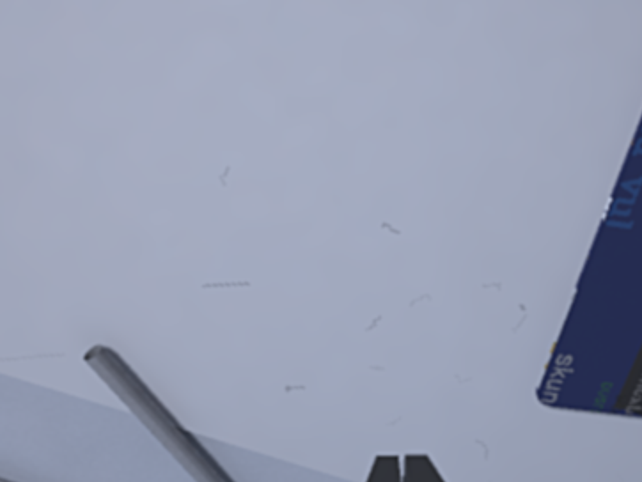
<question>Check: the surface at (57,286) lies to the left of the end effector?</question>
<answer>yes</answer>
<question>End effector frame, image vertical: up or down toward the surface at (57,286)?</question>
<answer>up</answer>
<question>Give the along-axis distance from the fingertip plane to the surface at (57,286).</question>
<answer>2.0 cm</answer>
